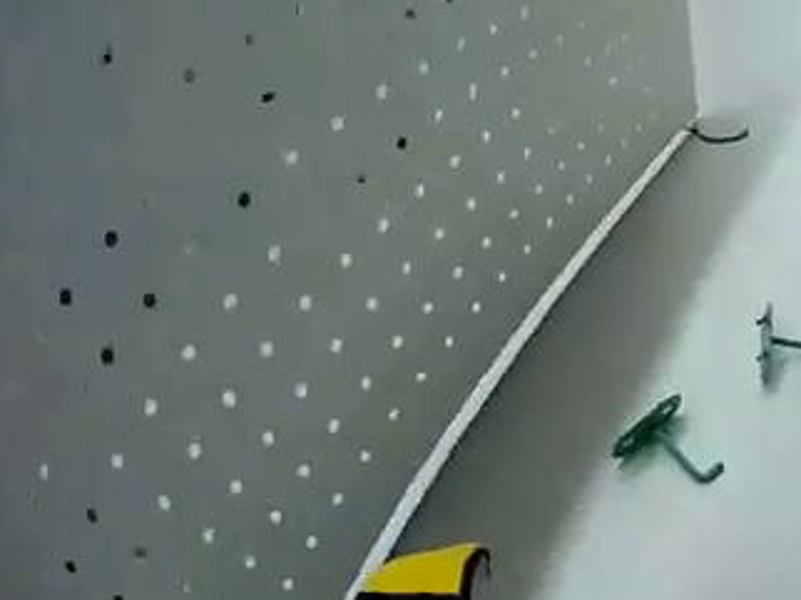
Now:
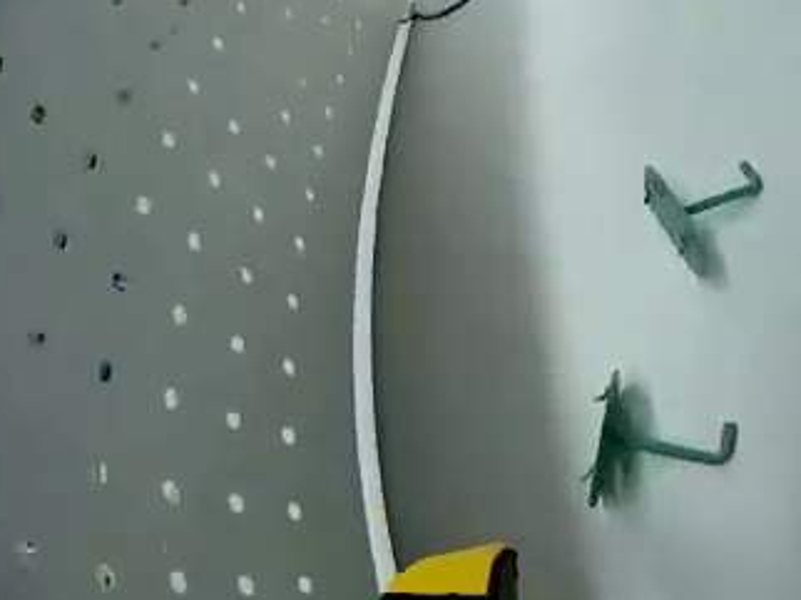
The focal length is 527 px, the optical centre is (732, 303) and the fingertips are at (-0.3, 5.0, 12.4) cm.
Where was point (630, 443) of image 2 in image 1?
[659, 437]
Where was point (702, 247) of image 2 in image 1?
[772, 367]
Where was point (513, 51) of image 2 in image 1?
[742, 196]
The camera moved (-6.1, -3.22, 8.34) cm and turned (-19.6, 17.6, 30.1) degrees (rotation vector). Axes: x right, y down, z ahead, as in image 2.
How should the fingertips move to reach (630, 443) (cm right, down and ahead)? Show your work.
Match in image 1: (659, 437)
Lens distortion: small
Without the rotation = (659, 437) rotated by (19.6, -17.6, -30.1) degrees = (530, 326)
Shift in y = 326 - 443 = -117 px
Pixels from centre = 326 - 303 = 23 px
Depth = (focal length * move down - pixels from centre * move ahead) / shift = (527 * (-3.22) - 23 * 8.34) / (-117) = (-1696.94 - 191.82) / (-117) = -1888.76 / (-117) = 16.1 cm
Right of the camera ≈ -3.2 cm
Down from the camera ≈ 4.5 cm
From the fingertips = (right, down, depth) - fingertips = (-3.2, 4.5, 16.1) - (-0.3, 5.0, 12.4) = (-2.9, -0.5, 3.7) cm
Is that point where the fingertips would close? no
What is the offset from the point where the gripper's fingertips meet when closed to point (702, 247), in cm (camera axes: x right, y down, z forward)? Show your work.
Match in image 1: (772, 367)
Lens distortion: small
Without the rotation = (772, 367) rotated by (19.6, -17.6, -30.1) degrees = (593, 205)
Shift in x = 593 - 702 = -109 px
Pixels from centre = 593 - 732 = -139 px
Depth = (focal length * move right - pixels from centre * move ahead) / shift = (527 * (-6.1) - (-139) * 8.34) / (-109) = (-3214.7 - (-1159.26)) / (-109) = -2055.44 / (-109) = 18.9 cm
Right of the camera = (x - centre x) * depth / focal length = (702 - 732) * 18.9 / 527 = -1.1 cm
Down from the camera = (y - centre y) * depth / focal length = (247 - 303) * 18.9 / 527 = -2.0 cm
From the fingertips = (right, down, depth) - fingertips = (-1.1, -2.0, 18.9) - (-0.3, 5.0, 12.4) = (-0.8, -7.0, 6.5) cm
Is that point where the fingertips would close? no
